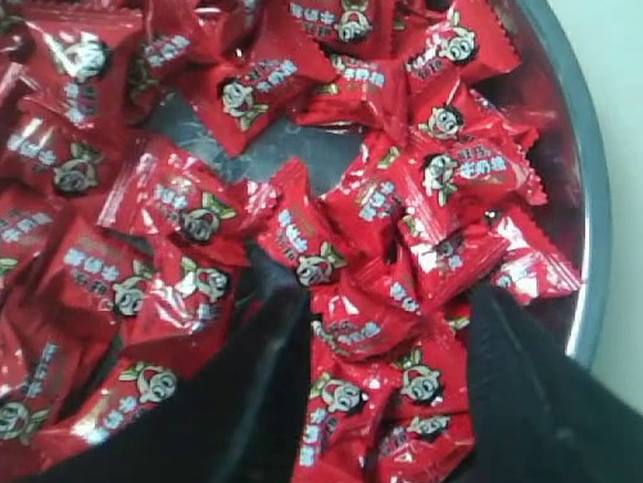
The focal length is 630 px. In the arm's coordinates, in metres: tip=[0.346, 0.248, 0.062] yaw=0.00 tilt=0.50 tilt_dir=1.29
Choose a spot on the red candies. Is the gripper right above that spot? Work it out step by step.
Red candies: pixel (371, 201)
Going straight down, the gripper lands at: (359, 300)
Error right in the image ≈ 0.005 m
Error up in the image ≈ 0.028 m
Image right, in the arm's axes = (cos(yaw), sin(yaw)) = (cos(0.00), sin(0.00)) = (1.000, 0.000)
Image up, in the arm's axes = (-sin(yaw), cos(yaw)) = (0.000, 1.000)
Move = error right · image right + error up · image up = 0.005 · (1.000, 0.000) + 0.028 · (0.000, 1.000) = (0.005, 0.028) m
Goal = tip + move = (0.346, 0.248) + (0.005, 0.028) = (0.351, 0.276) m
Length of the move = √(0.005² + 0.028²) = 0.028 m
Lined up (within 0.02 m)? 0.028 ≥ 0.02, so no
